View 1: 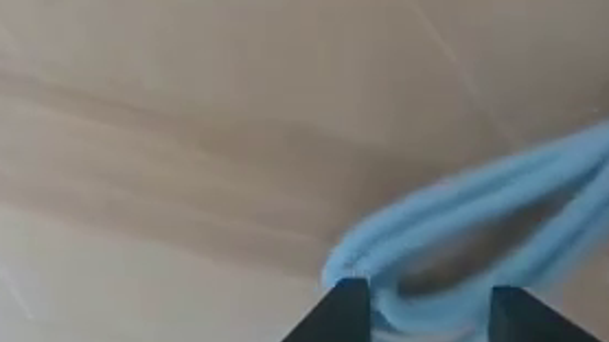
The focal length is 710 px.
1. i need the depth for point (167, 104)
12.3 cm
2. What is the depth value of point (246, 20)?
11.6 cm
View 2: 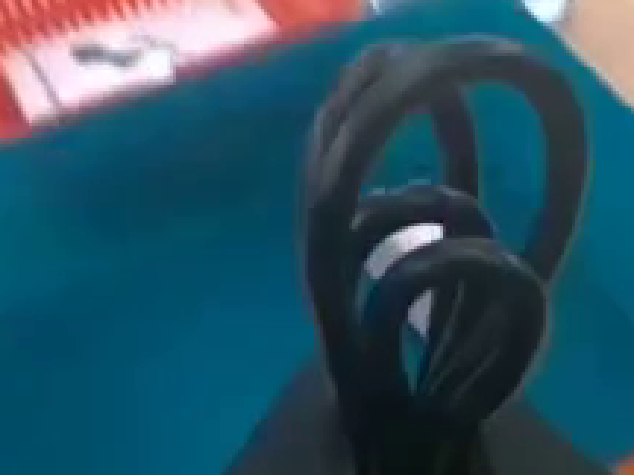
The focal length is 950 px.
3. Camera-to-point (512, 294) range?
8.5 cm
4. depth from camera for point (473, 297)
8.5 cm
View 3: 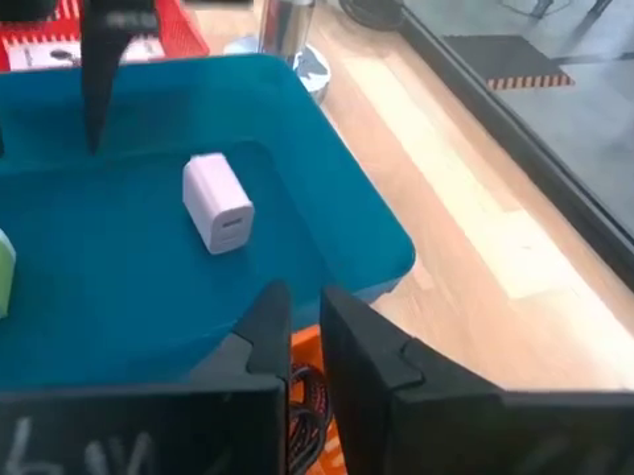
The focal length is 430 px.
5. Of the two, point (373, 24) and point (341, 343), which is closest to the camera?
Point (341, 343)
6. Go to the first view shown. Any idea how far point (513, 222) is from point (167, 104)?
6.2 cm
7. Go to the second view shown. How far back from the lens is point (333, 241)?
8.6 cm
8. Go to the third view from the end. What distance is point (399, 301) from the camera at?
12.1 cm
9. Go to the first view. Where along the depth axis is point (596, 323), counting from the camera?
13.2 cm
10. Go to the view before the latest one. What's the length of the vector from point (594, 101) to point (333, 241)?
25.8 cm
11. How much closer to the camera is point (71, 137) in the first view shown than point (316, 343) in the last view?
6.4 cm
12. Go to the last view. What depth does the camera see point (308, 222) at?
29.2 cm
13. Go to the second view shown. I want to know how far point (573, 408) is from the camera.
31.5 cm
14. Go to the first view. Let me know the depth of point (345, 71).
11.8 cm
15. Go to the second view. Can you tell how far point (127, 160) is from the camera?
34.1 cm
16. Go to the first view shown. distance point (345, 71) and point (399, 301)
4.0 cm
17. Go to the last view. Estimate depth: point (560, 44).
280.3 cm
